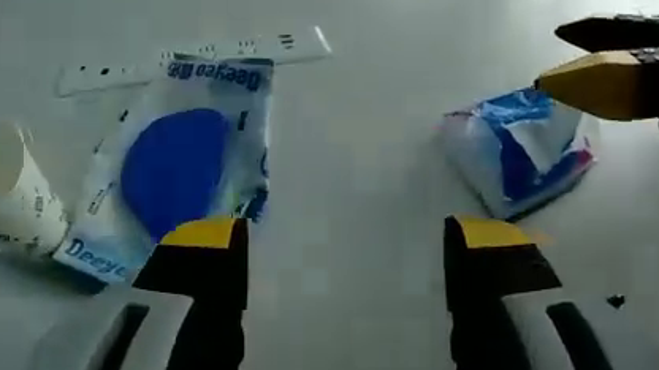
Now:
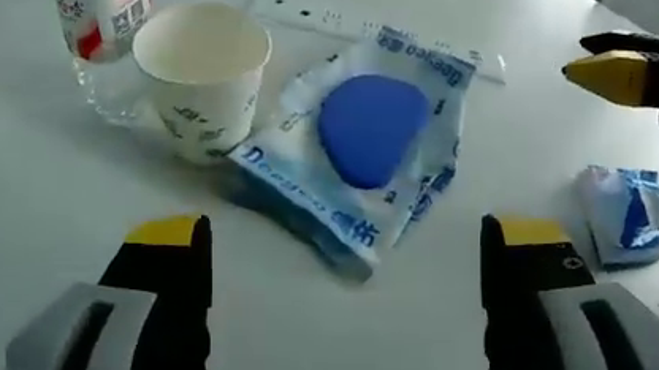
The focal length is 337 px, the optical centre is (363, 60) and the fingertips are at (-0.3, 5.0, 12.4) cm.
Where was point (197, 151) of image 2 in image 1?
[35, 259]
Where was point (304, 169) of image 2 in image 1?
[122, 244]
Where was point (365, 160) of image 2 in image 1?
[173, 213]
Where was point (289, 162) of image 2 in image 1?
[106, 242]
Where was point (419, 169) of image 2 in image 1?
[231, 200]
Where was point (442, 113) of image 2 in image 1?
[246, 126]
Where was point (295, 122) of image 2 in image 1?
[101, 200]
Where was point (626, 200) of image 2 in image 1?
[496, 147]
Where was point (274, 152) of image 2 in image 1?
[91, 238]
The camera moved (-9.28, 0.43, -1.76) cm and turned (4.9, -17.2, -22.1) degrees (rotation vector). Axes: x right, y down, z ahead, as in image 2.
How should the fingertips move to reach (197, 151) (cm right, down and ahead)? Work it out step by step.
Match in image 1: (35, 259)
Lens distortion: too large to triangulate
Depth ~ 18.1 cm
Right of the camera ~ -10.0 cm
Down from the camera ~ 5.5 cm
From the fingertips = (right, down, depth) - fingertips = (-10.0, 5.5, 18.1) - (-0.3, 5.0, 12.4) = (-9.7, 0.5, 5.7) cm
Between the fingers? no
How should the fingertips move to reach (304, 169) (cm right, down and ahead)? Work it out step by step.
Match in image 1: (122, 244)
Lens distortion: too large to triangulate
Depth ~ 18.5 cm
Right of the camera ~ -3.3 cm
Down from the camera ~ 6.3 cm
From the fingertips = (right, down, depth) - fingertips = (-3.3, 6.3, 18.5) - (-0.3, 5.0, 12.4) = (-3.0, 1.3, 6.1) cm
Between the fingers? no
